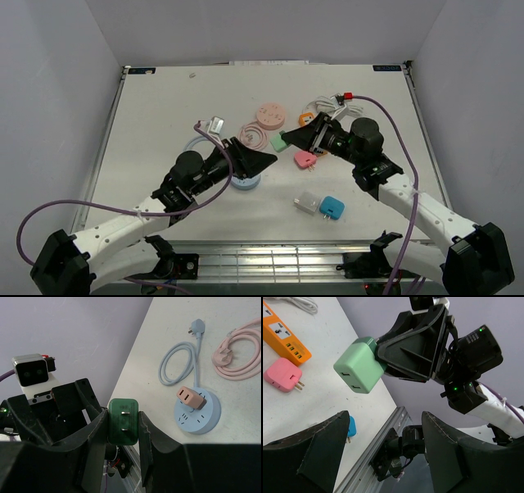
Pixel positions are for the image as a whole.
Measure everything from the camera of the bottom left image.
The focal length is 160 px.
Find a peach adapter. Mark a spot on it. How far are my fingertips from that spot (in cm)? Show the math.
Where the fingertips would meet: pixel (123, 415), depth ~ 14.9 cm
Peach adapter: pixel (189, 397), depth ~ 30.5 cm
Ahead = object depth - fingertip depth = 30.5 - 14.9 = 15.6 cm
Right of the fingertips ~ 11.9 cm
Down from the fingertips ~ -1.6 cm
Total distance = sqrt(ahead**2 + right**2 + down**2) = sqrt(15.6**2 + 11.9**2 + (-1.6)**2) = 19.7 cm
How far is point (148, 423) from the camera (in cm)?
10.9
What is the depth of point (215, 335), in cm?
38.4
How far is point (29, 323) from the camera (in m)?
0.61
